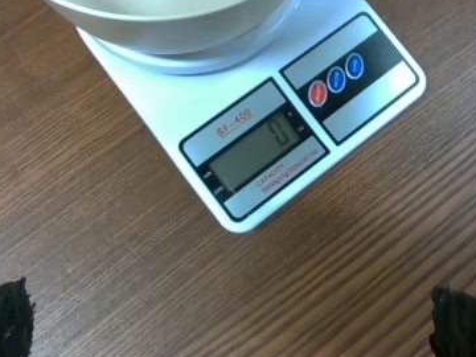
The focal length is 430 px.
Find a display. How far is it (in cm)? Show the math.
Pixel: (274, 136)
Endpoints: (219, 178), (289, 124)
Apparent size = √((289 - 219)² + (178 - 124)²) = 88 px
True size ≈ 5.1 cm
Distance from the camera = focal length × true size / apparent size = 430 × 5.1 / 88 = 24.9 cm
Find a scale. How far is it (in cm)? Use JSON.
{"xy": [283, 97], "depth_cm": 24.9}
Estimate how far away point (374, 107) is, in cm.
25.3
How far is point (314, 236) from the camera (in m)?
0.252
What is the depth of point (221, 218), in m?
0.235
